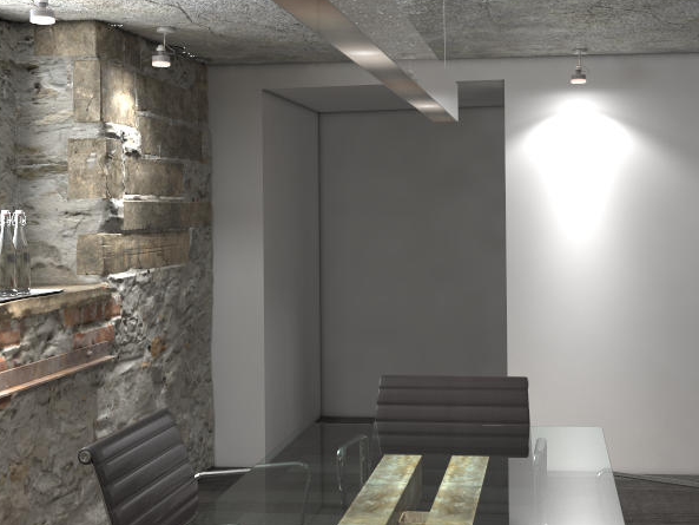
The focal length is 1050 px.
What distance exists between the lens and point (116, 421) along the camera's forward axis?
4438mm

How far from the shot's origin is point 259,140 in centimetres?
561

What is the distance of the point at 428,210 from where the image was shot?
269 inches

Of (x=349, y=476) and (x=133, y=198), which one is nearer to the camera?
(x=349, y=476)

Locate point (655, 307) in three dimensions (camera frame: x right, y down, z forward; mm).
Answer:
(1564, 231, 5255)

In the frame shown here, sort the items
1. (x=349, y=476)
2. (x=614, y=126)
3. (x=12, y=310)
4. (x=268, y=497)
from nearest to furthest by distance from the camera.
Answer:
1. (x=268, y=497)
2. (x=349, y=476)
3. (x=12, y=310)
4. (x=614, y=126)

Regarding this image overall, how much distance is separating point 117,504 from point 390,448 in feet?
2.56

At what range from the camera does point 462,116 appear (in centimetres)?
675

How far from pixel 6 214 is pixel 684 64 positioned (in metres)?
3.33

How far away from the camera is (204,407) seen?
5.58 m

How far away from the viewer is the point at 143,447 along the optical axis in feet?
8.66

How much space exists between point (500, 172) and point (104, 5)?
333cm

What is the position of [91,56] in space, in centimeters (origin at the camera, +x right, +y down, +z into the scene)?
(-105, -84, 431)

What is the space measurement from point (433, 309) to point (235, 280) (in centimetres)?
167

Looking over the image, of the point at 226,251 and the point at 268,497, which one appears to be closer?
the point at 268,497

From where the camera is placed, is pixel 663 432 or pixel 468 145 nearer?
pixel 663 432

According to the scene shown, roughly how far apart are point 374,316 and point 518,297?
1703 mm

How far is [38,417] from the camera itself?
150 inches

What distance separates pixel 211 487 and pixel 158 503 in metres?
2.74

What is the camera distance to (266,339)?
5.71m

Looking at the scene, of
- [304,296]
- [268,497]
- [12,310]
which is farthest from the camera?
[304,296]

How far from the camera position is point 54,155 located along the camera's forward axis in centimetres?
438

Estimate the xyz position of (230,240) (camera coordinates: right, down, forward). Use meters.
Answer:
(-0.63, -0.12, 5.66)
